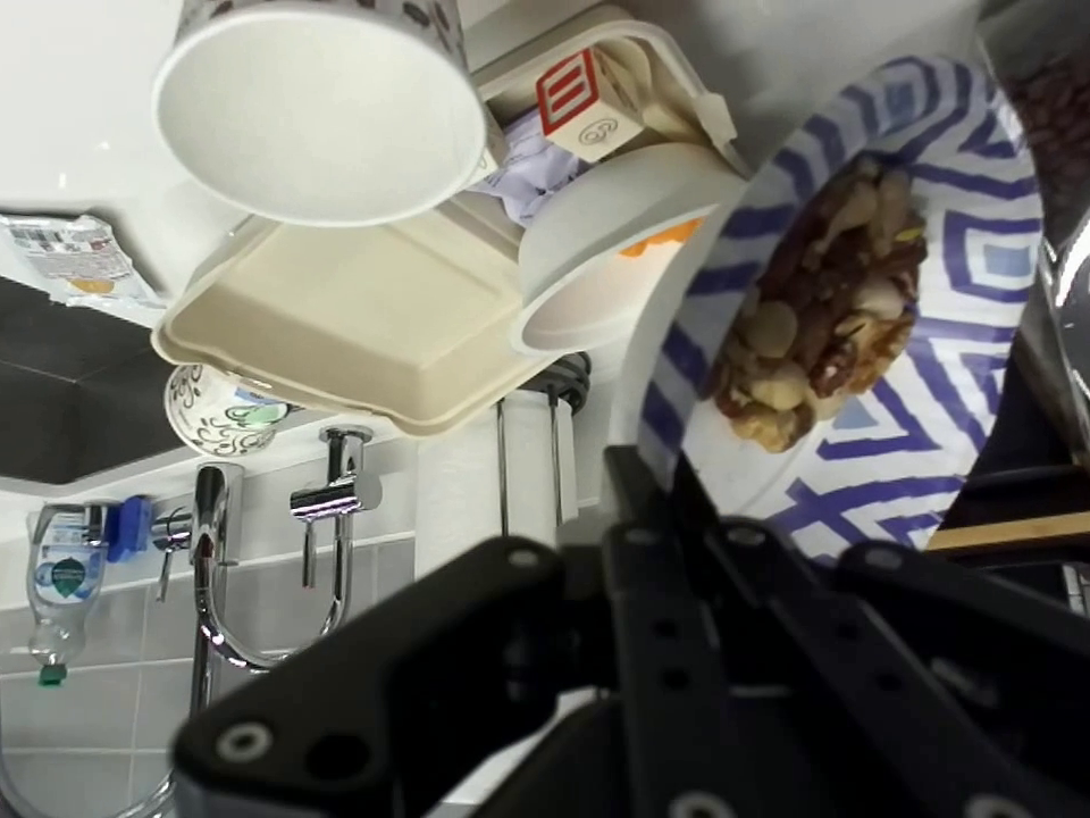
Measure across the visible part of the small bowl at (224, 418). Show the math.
Actual size ≈ 8.2 cm
Edge pixels: (166, 392), (270, 440)
Size in pixels = √((270 − 166)² + (440 − 392)²) = 115 px
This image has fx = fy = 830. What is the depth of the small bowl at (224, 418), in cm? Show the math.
Distance = focal length × actual size / size in pixels = 830 × 8.2 / 115 = 59.2 cm
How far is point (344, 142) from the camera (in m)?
0.245
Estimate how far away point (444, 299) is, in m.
0.549
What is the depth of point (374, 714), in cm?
9.0
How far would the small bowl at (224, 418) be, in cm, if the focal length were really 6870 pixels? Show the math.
Distance = focal length × actual size / size in pixels = 6870 × 8.2 / 115 = 489.9 cm
